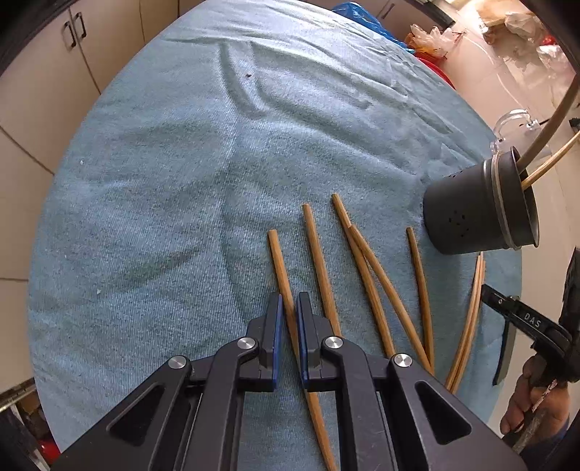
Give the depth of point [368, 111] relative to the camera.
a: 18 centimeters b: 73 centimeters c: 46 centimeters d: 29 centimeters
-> a: 18 centimeters
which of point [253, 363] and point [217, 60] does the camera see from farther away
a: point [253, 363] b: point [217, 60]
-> b: point [217, 60]
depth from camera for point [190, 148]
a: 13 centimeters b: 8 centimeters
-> a: 13 centimeters
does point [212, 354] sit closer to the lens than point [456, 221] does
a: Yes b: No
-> a: Yes
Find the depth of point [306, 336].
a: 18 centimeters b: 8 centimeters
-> b: 8 centimeters
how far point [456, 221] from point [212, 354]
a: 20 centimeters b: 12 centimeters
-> a: 20 centimeters
